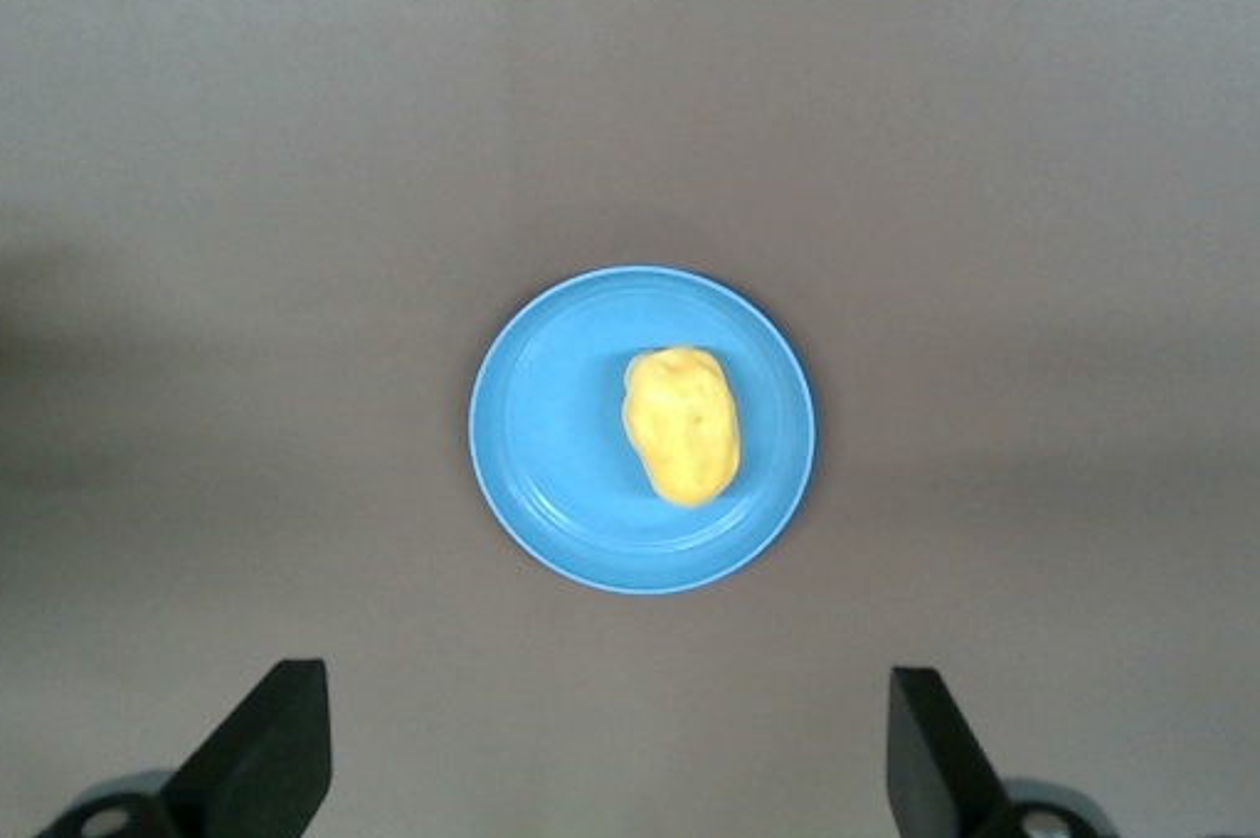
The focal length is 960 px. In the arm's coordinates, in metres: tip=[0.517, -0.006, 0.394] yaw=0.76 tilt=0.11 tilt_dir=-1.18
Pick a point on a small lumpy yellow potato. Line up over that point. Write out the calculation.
Small lumpy yellow potato: pixel (681, 417)
Going straight down, the gripper lands at: (679, 302)
Gap right in the image ≈ 0.002 m
Gap up in the image ≈ -0.056 m
Image right, in the arm's axes = (cos(yaw), sin(yaw)) = (cos(0.76), sin(0.76)) = (0.725, 0.689)
Image up, in the arm's axes = (-sin(yaw), cos(yaw)) = (-0.689, 0.725)
Move = gap right × image right + gap up × image up = 0.002 × (0.725, 0.689) + (-0.056) × (-0.689, 0.725) = (0.040, -0.039) m
New position = tip + move = (0.517, -0.006) + (0.040, -0.039) = (0.557, -0.045) m
Distance to move = √(0.040² + (-0.039)²) = 0.056 m
Lined up before moving (within 0.02 m)? 0.056 ≥ 0.02, so no
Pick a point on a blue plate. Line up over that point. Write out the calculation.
Blue plate: pixel (560, 474)
Going straight down, the gripper lands at: (679, 302)
Gap right in the image ≈ -0.072 m
Gap up in the image ≈ -0.104 m
Image right, in the arm's axes = (cos(yaw), sin(yaw)) = (cos(0.76), sin(0.76)) = (0.725, 0.689)
Image up, in the arm's axes = (-sin(yaw), cos(yaw)) = (-0.689, 0.725)
Move = gap right × image right + gap up × image up = -0.072 × (0.725, 0.689) + (-0.104) × (-0.689, 0.725) = (0.019, -0.125) m
New position = tip + move = (0.517, -0.006) + (0.019, -0.125) = (0.536, -0.131) m
Distance to move = √(0.019² + (-0.125)²) = 0.126 m
Lined up before moving (within 0.02 m)? 0.126 ≥ 0.02, so no
